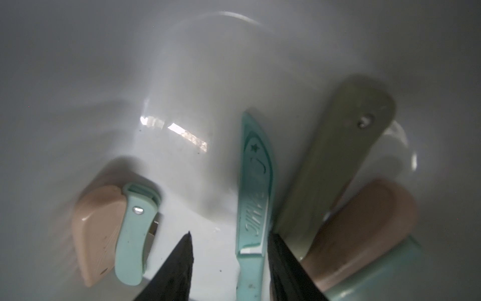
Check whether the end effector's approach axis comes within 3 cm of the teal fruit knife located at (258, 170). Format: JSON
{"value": false}
